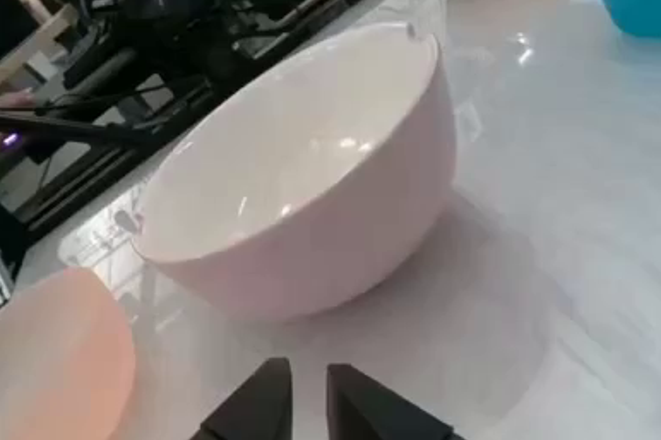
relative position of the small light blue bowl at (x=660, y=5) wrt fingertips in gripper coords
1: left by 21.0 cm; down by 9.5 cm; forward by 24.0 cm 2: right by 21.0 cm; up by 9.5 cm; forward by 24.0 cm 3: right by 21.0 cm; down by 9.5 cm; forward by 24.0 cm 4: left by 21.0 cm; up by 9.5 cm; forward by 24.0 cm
2: right by 21.0 cm; up by 9.5 cm; forward by 24.0 cm
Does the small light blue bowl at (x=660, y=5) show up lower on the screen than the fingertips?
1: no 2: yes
1: no
